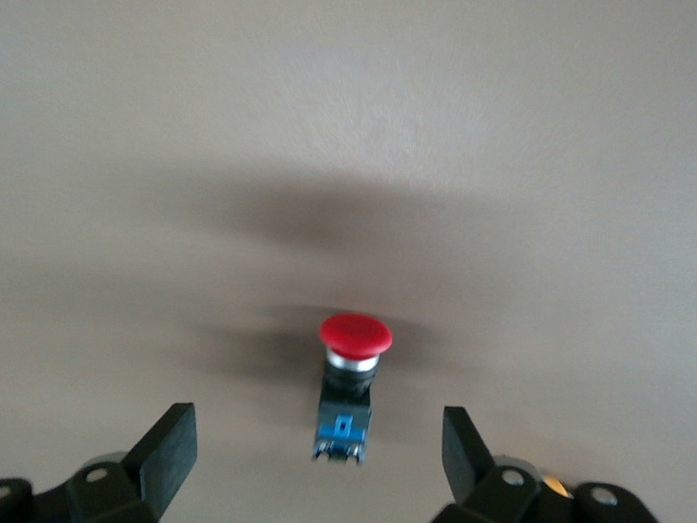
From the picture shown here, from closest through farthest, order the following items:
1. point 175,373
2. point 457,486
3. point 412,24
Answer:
point 457,486, point 412,24, point 175,373

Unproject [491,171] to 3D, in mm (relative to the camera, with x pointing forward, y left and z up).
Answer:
(228, -76, 50)

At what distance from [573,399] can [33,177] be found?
0.34m

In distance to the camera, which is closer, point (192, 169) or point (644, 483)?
point (192, 169)

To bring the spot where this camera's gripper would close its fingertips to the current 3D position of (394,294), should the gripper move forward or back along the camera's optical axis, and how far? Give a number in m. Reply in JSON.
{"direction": "forward", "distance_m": 0.081}

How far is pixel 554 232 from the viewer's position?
0.24m

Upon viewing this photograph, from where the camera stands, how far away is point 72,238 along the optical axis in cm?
23.6

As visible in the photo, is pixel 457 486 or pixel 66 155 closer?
pixel 457 486

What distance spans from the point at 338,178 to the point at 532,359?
6.23 inches

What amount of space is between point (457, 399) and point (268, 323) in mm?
125

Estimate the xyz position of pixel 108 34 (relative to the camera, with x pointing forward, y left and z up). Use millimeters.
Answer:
(211, 123, 116)

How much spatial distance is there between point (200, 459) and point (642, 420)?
28.2 centimetres

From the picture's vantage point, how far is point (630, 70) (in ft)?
0.71

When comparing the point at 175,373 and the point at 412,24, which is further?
the point at 175,373

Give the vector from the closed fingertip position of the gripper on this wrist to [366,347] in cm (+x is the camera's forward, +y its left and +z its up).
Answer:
(5.2, -1.9, 1.7)

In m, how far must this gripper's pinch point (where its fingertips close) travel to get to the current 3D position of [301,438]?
0.12

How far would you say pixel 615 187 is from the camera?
230 mm

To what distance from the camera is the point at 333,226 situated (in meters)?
0.23

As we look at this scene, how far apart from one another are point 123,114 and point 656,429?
367mm

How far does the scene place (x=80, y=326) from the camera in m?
0.25

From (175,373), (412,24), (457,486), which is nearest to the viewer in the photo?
(457,486)

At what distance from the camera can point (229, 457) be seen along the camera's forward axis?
0.885 feet

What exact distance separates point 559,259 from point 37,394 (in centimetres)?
32.5

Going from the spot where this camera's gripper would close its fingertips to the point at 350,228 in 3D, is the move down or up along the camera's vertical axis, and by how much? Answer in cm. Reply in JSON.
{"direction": "up", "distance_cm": 7.9}

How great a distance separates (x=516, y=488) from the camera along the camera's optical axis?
100 mm

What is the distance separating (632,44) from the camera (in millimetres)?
213

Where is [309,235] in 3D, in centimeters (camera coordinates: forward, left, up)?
(23.6, 2.3, 1.5)
